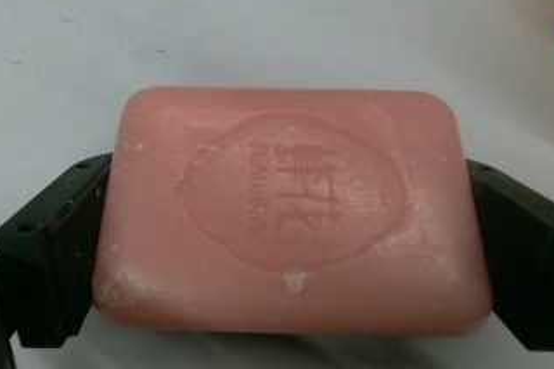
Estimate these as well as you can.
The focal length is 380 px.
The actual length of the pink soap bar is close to 7.1 cm.
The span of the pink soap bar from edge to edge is 4.6 cm.
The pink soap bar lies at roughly 6.8 cm from the camera.
